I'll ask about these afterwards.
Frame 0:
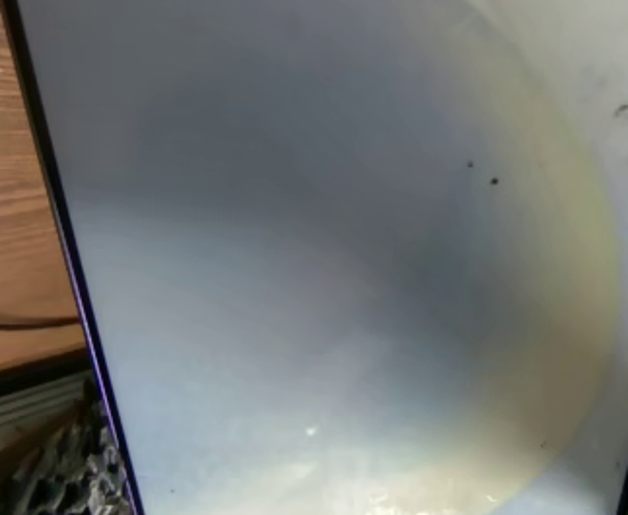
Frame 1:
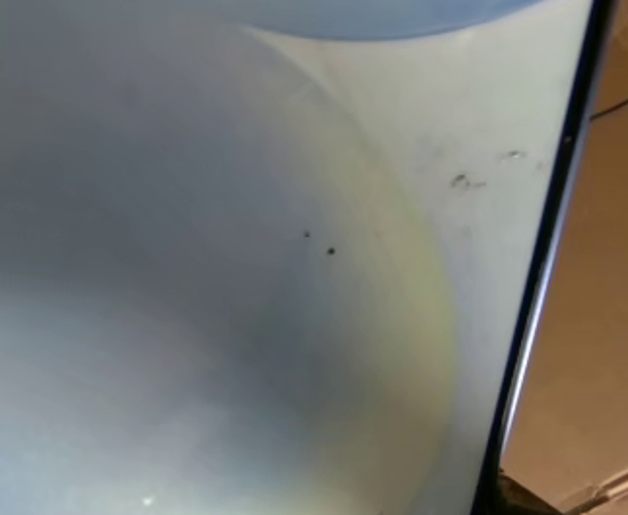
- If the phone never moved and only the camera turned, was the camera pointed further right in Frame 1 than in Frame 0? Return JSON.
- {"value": "yes"}
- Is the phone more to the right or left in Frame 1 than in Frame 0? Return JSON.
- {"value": "left"}
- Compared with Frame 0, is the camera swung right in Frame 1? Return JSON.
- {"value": "yes"}
